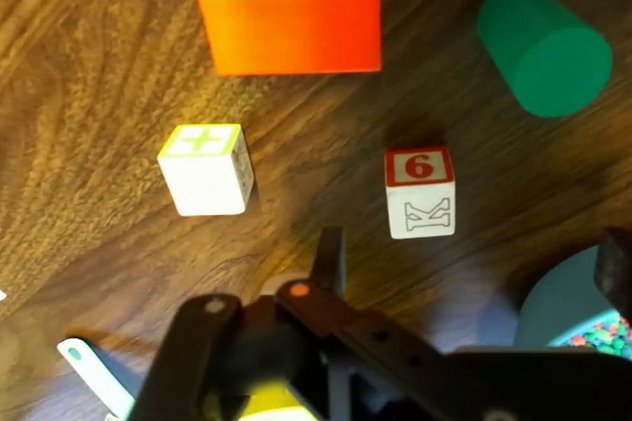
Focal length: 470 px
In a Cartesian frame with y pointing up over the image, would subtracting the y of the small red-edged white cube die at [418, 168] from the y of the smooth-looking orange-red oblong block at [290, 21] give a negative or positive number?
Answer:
positive
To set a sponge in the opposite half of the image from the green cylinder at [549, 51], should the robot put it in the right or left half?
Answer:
left
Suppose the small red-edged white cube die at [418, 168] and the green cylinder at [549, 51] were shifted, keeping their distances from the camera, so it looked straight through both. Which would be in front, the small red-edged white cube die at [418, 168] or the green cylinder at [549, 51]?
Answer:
the green cylinder
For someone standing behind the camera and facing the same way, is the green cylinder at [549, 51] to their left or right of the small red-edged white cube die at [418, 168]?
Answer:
right
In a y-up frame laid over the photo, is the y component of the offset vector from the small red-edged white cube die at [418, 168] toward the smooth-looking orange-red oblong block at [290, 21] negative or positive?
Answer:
positive
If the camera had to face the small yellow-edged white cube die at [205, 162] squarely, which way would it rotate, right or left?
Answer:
left
